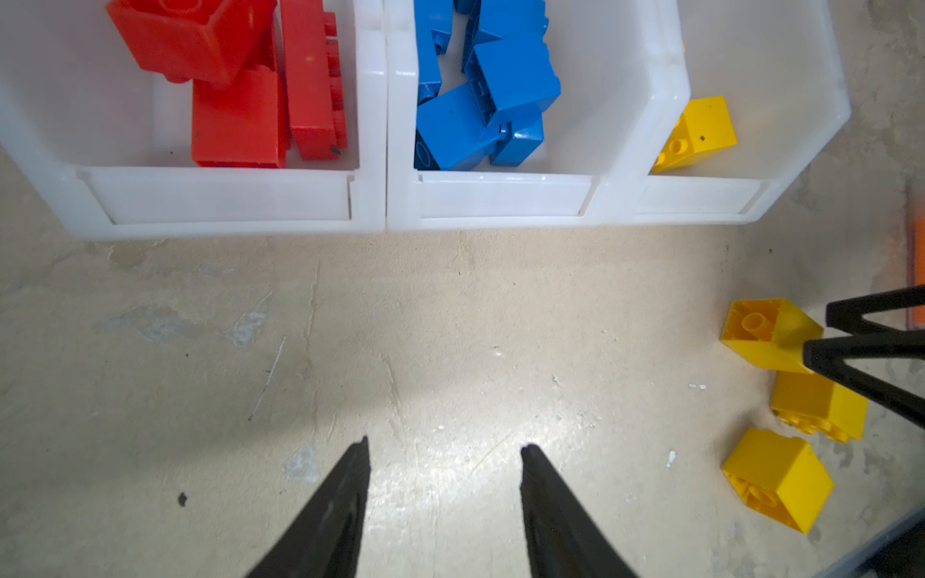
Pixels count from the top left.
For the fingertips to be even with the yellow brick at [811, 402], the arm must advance 3.8 inches.
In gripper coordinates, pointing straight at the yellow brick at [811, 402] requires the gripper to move down.
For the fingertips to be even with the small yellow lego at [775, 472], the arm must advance 2.5 inches.
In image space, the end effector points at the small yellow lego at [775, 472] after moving down.
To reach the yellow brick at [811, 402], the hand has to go right.
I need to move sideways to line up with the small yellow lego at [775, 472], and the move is 8.0 inches right.
